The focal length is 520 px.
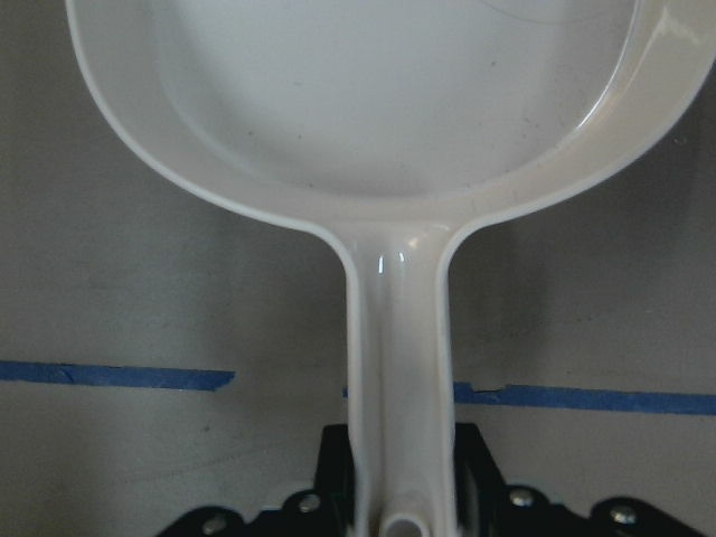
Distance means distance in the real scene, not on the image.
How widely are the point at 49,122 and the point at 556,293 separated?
0.782ft

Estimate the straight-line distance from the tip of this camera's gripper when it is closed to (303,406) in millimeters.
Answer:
94

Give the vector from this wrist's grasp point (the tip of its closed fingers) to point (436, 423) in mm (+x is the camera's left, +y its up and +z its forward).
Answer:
(-11, 12, -8)

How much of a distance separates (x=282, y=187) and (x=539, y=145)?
0.347 feet

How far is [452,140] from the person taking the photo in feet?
0.707

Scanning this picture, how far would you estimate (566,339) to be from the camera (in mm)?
236

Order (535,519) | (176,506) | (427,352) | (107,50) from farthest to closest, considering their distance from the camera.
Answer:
(176,506), (107,50), (427,352), (535,519)

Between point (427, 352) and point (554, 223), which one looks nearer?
point (427, 352)

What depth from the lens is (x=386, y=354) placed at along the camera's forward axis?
163 millimetres

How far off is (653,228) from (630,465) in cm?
11.2

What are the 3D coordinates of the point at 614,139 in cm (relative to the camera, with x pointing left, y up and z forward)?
(-9.0, 4.6, 18.4)

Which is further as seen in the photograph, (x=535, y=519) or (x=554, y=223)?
(x=554, y=223)

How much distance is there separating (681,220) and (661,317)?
44 millimetres

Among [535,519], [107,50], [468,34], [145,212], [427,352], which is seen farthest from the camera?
[145,212]

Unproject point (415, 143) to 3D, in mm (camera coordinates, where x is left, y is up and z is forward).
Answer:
(-23, 52, 217)

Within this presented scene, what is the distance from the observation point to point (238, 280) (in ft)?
0.779

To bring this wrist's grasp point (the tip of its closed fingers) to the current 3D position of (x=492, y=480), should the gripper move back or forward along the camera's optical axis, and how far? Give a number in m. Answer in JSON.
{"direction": "back", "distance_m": 0.038}

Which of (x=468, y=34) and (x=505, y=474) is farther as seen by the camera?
(x=505, y=474)

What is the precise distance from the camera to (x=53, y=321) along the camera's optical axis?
24.3 centimetres

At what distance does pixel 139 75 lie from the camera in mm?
195

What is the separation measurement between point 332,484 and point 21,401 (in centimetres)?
20.1

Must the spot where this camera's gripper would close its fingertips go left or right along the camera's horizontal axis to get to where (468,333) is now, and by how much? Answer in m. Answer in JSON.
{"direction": "right", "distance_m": 0.037}

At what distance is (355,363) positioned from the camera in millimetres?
159

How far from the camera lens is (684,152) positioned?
22.3 cm

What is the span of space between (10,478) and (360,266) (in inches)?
8.70

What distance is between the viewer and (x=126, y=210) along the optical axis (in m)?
0.235

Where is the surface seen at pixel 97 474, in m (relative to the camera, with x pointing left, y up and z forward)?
(0.128, -0.101, 0.254)
